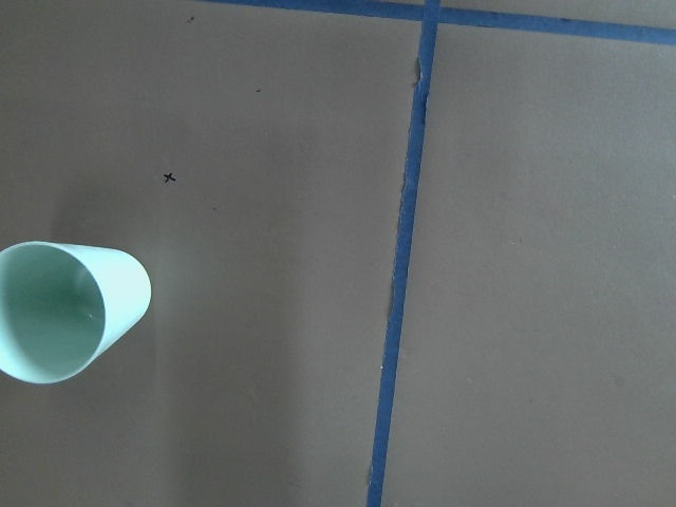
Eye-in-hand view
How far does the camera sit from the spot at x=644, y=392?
33.8 centimeters
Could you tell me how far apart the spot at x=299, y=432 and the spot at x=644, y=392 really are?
24.2 centimeters
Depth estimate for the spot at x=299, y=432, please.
34.6 centimeters
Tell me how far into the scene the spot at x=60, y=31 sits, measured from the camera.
32.8 centimeters
